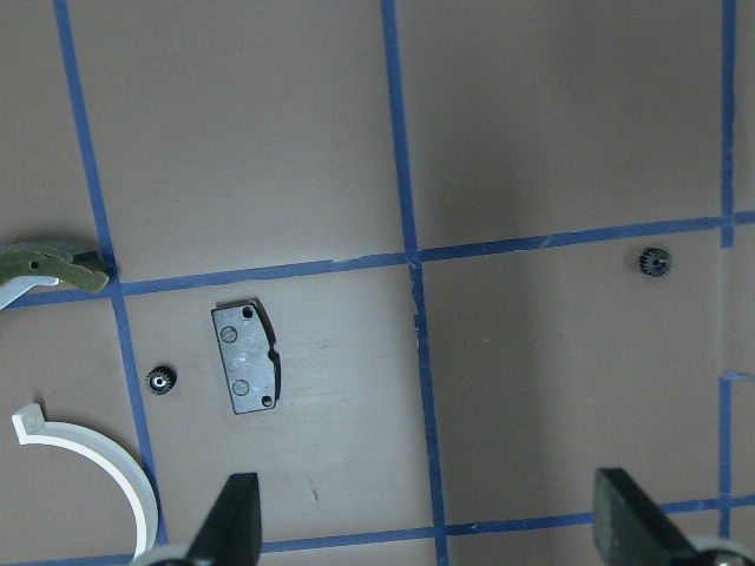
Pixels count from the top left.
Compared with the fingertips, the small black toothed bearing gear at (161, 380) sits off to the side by 7.7 in to the left.
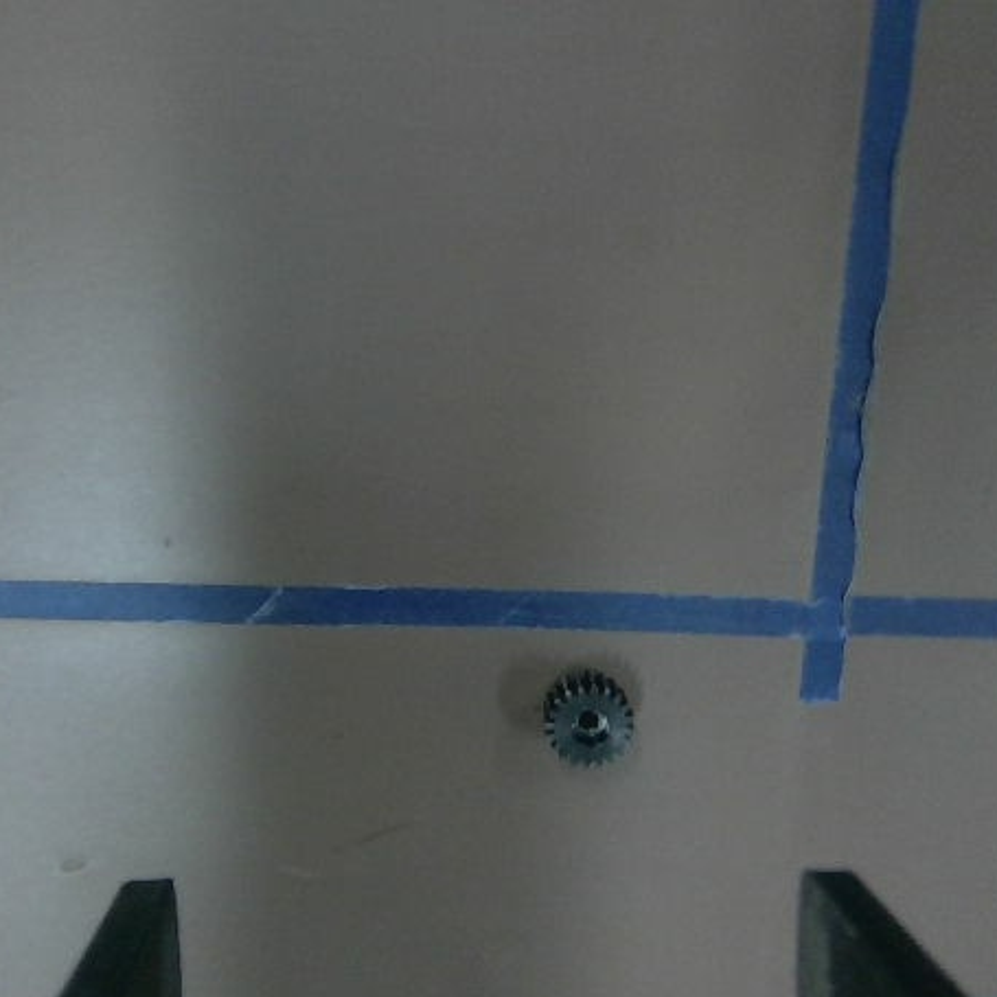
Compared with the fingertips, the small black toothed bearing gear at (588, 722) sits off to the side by 1.3 in to the right.
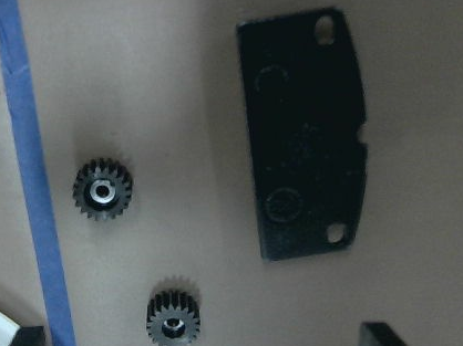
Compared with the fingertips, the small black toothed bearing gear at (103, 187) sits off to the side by 1.3 in to the left.
